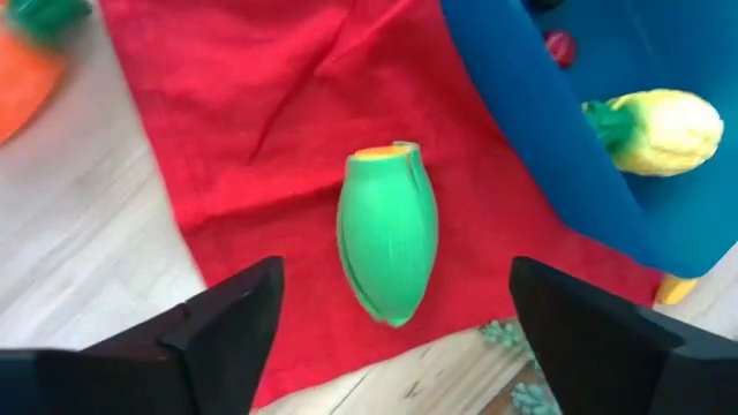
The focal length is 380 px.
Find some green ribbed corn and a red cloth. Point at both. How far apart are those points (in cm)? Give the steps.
Green ribbed corn: at (388, 213), depth ≈ 16.6 cm
Red cloth: at (280, 84), depth ≈ 18.2 cm
Offset in the image plane ≈ 8.1 cm
Depth offset = 18.2 - 16.6 = 1.6 cm
Distance = √(offset in the image plane² + depth offset²) = √(8.1² + 1.6²) = 8.3 cm
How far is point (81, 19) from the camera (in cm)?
15.1
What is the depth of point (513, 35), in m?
0.142
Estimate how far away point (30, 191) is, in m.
0.169
